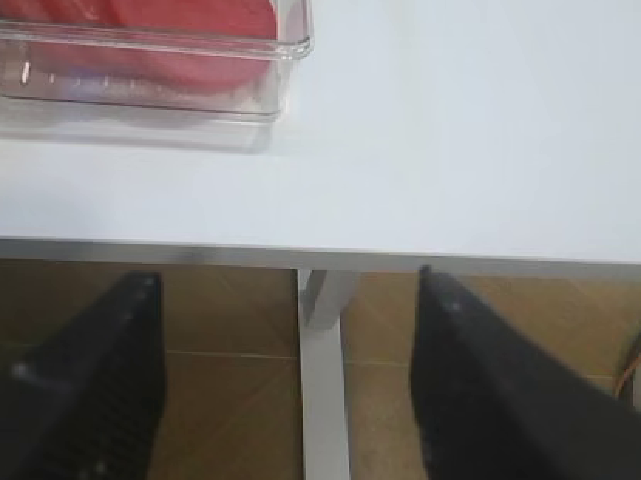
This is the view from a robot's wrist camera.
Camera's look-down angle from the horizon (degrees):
60°
